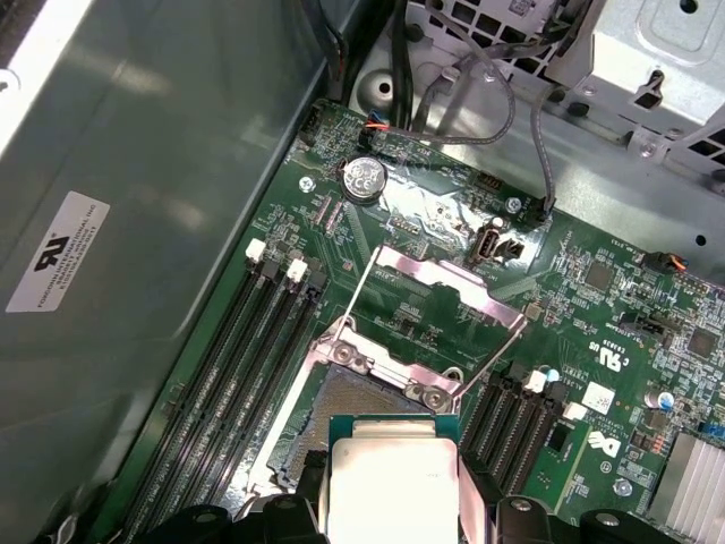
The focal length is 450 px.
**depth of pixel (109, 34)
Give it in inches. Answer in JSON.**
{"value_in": 3.4}

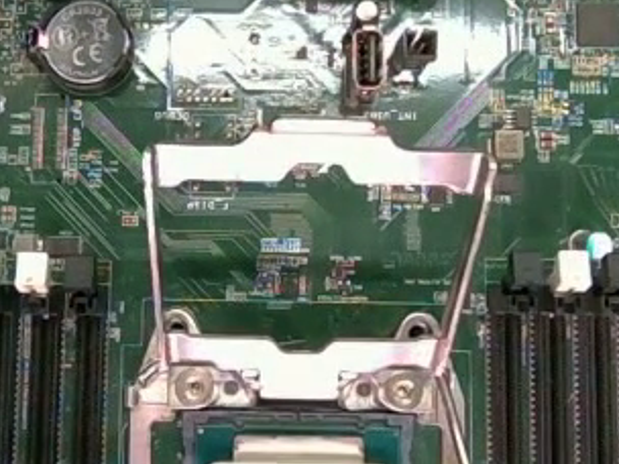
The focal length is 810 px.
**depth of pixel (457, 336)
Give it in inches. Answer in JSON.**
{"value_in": 7.4}

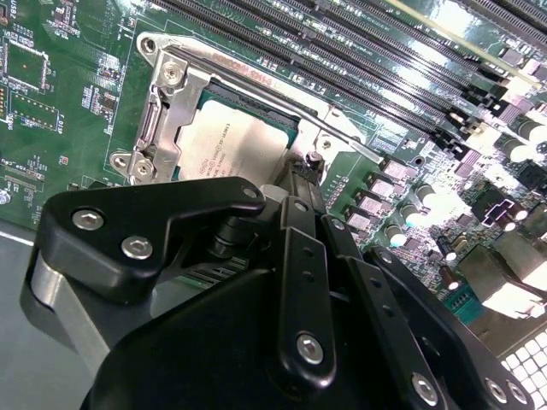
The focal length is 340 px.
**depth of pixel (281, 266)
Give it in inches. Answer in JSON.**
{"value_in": 3.4}

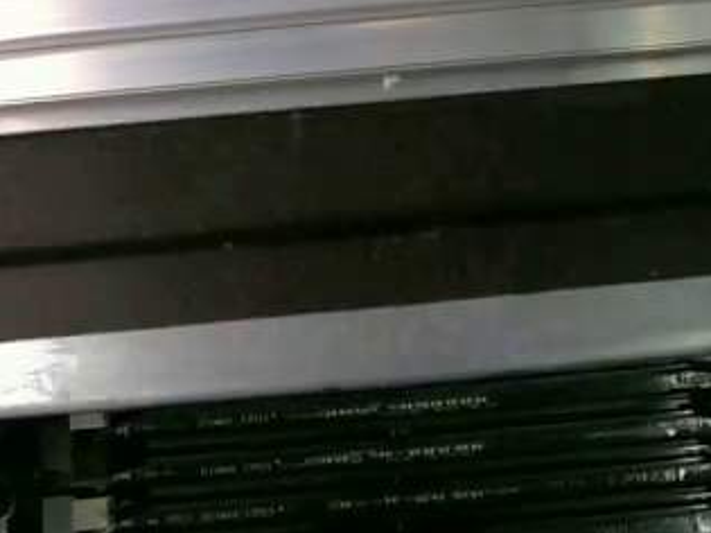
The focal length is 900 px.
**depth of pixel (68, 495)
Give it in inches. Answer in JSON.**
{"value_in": 7.8}

